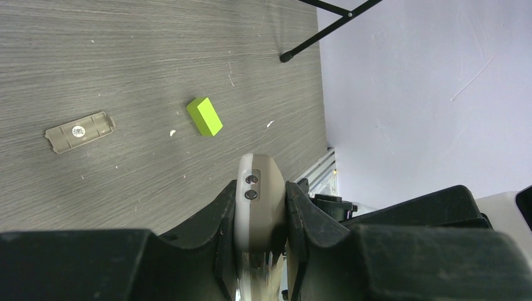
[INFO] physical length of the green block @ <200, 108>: 5.6 cm
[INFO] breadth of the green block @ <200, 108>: 3.2 cm
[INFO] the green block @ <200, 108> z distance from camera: 36.2 cm
